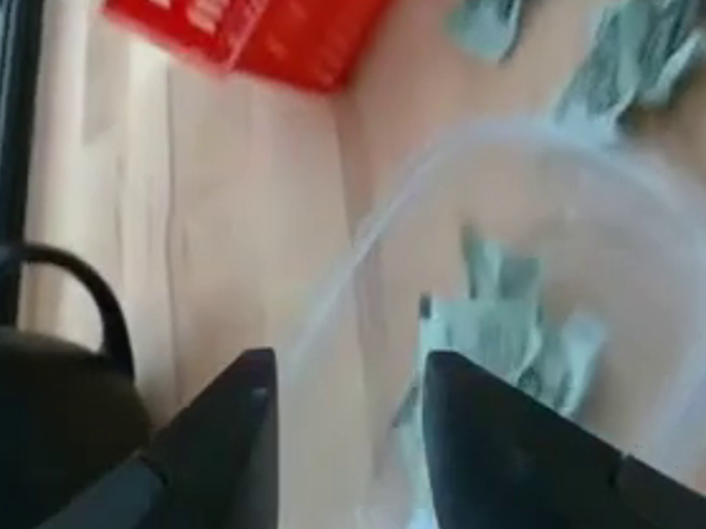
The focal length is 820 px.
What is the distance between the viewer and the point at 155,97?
399 millimetres

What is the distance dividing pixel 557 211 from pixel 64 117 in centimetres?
31.6

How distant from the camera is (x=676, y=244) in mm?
220

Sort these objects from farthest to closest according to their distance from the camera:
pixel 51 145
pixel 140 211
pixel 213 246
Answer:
pixel 51 145 > pixel 140 211 > pixel 213 246

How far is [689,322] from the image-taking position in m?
0.213

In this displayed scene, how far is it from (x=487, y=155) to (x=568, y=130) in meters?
0.033

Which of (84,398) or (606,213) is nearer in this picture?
(606,213)

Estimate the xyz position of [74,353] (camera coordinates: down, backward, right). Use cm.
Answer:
(3.4, -30.8, -10.8)

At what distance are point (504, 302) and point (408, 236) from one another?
2.39 inches

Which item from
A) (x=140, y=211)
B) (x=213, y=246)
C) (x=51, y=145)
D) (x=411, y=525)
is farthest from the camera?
(x=51, y=145)

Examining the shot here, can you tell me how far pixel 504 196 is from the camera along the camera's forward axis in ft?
0.842

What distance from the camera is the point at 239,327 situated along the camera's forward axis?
31.8 cm

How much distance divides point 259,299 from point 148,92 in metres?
0.152

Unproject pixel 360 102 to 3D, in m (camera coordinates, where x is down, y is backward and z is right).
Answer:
(-0.061, -0.306, 0.002)

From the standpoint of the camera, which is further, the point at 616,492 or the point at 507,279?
the point at 507,279

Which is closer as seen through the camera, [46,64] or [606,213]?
[606,213]

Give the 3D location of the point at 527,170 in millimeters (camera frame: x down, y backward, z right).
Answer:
(-29, -254, 52)

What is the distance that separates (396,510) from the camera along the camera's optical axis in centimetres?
25.2

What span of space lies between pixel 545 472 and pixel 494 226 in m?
0.187

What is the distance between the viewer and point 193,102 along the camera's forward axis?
37.7 centimetres

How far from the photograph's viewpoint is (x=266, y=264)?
1.039ft

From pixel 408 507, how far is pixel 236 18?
0.229 metres

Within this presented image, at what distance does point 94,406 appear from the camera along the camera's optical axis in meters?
0.296
